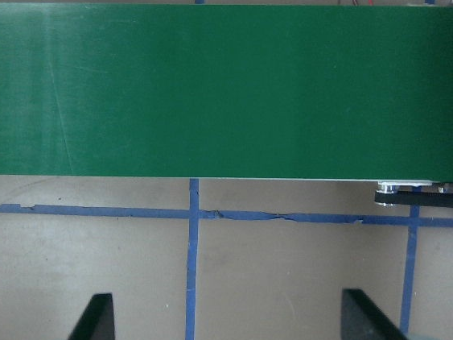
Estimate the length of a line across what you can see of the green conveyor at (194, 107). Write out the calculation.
Real span ≈ 14.7 cm
Opposite edges: (194, 176), (196, 6)
Apparent span = √((196 - 194)² + (176 - 6)²) = 170 px
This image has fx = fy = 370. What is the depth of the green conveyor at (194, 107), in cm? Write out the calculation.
Depth = focal length · real span / apparent span = 370 · 14.7 / 170 = 32.0 cm
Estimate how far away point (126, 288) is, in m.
0.419
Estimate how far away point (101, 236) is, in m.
0.414
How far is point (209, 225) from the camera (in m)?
0.410
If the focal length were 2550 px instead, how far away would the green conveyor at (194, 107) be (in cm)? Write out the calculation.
Depth = focal length · real span / apparent span = 2550 · 14.7 / 170 = 220.5 cm
